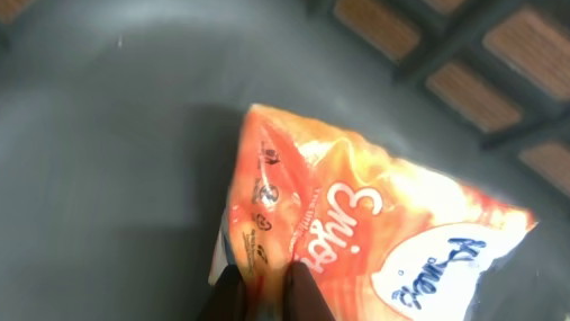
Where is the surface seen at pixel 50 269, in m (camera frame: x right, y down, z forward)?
(-0.072, 0.034, 0.107)

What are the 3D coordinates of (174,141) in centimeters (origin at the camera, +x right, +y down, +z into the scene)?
(-3.7, -0.6, 12.0)

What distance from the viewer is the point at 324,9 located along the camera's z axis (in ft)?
0.388

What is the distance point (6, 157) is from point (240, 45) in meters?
0.085

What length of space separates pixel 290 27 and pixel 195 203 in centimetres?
6.9

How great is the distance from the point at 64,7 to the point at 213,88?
53 mm

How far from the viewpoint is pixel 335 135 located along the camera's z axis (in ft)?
0.333

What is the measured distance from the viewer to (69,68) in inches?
4.54

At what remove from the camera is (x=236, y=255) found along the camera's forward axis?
88mm

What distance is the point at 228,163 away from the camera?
0.122m

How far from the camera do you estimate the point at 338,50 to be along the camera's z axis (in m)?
0.125

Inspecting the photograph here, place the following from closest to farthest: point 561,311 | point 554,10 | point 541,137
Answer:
point 554,10 → point 541,137 → point 561,311

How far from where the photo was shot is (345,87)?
128 mm

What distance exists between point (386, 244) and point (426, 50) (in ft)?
0.184

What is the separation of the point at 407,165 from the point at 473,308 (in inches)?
2.22

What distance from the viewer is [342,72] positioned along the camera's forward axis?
0.127 m

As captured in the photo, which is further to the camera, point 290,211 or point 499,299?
point 499,299

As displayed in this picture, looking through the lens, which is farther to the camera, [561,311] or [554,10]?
[561,311]

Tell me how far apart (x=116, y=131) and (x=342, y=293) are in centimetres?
8.6

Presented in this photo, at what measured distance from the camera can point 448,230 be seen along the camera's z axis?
104mm

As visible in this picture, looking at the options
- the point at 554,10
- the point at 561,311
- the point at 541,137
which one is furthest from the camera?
the point at 561,311

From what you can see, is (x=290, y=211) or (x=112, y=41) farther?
(x=112, y=41)

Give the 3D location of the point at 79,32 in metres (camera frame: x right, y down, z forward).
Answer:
(-0.069, -0.043, 0.115)
